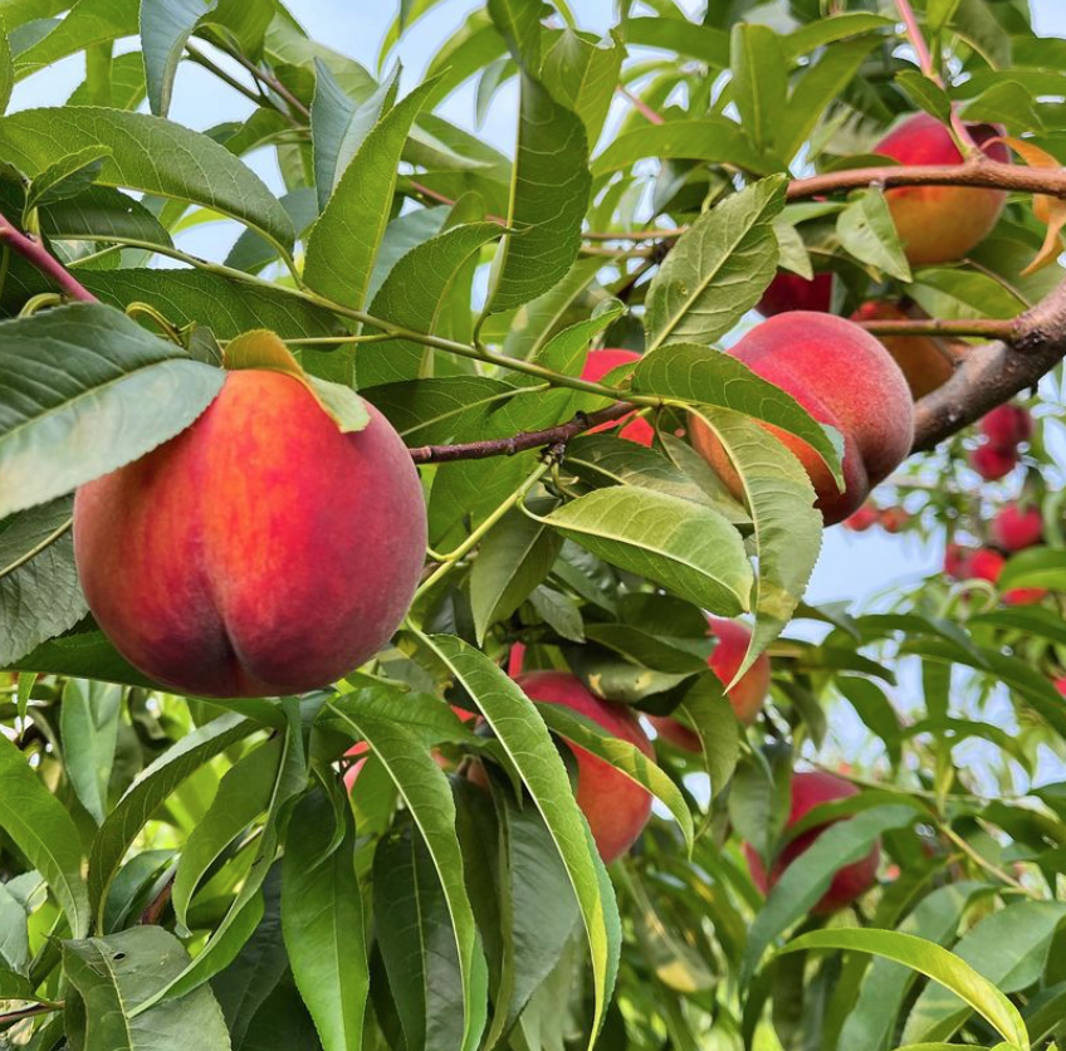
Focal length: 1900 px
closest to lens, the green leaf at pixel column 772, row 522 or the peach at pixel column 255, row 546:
the peach
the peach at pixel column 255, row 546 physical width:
0.076 m
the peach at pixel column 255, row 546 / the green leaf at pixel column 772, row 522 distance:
0.149 m
